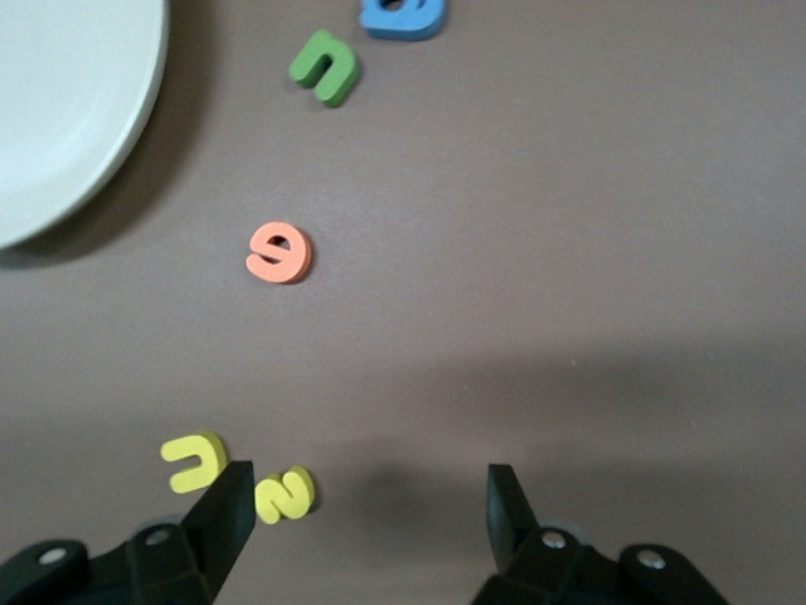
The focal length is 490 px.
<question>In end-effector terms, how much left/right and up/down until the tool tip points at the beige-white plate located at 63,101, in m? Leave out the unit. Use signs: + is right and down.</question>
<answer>(-0.145, -0.145)</answer>
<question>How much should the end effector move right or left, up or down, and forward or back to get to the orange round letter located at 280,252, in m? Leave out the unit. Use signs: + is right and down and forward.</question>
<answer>(-0.042, -0.076, +0.052)</answer>
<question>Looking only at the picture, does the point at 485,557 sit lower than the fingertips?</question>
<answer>yes</answer>
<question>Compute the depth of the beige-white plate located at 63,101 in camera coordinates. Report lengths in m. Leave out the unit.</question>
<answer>0.220</answer>
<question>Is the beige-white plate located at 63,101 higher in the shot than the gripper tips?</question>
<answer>yes</answer>
